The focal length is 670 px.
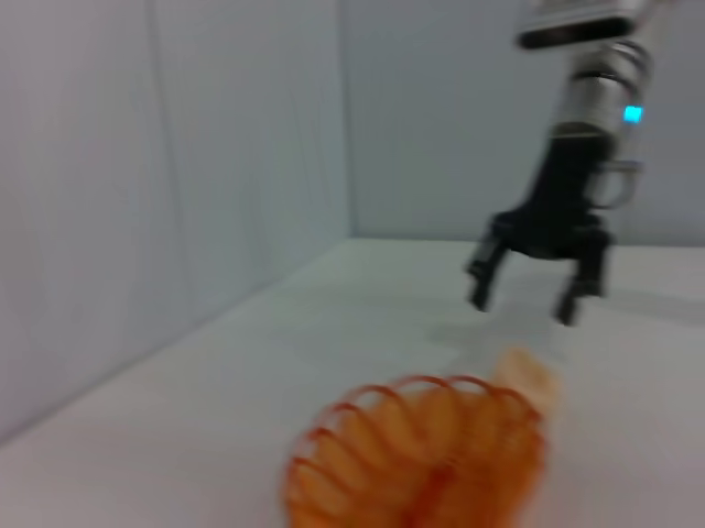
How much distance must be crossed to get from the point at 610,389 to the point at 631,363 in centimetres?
5.5

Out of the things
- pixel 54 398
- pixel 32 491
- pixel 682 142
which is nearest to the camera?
pixel 32 491

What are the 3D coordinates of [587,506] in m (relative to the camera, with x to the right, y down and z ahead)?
(0.139, 0.138, 0.390)

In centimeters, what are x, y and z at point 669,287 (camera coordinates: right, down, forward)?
(34.7, 2.2, 72.6)

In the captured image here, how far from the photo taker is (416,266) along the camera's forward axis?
0.847 meters

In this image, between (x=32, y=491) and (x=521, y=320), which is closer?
(x=32, y=491)

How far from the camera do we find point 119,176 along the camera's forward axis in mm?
571

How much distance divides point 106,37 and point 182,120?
0.107 metres

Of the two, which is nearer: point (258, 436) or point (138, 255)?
point (258, 436)

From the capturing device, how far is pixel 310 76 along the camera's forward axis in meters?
0.827

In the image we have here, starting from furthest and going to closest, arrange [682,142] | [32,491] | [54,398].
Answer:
1. [682,142]
2. [54,398]
3. [32,491]

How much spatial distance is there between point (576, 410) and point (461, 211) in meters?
0.464

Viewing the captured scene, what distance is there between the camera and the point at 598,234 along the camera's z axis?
52.0 centimetres

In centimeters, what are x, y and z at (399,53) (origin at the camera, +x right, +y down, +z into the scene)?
(7.0, -27.8, 87.5)

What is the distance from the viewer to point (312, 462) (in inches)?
16.47

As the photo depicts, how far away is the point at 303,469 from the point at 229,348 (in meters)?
0.248

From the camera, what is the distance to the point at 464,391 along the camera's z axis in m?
0.479

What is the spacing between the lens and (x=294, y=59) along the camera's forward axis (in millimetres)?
793

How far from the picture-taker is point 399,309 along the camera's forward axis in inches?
27.88

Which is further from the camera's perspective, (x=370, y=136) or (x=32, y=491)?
(x=370, y=136)

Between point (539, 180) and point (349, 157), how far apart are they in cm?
43.1

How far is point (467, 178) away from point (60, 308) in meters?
0.556

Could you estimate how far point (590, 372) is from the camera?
0.550m
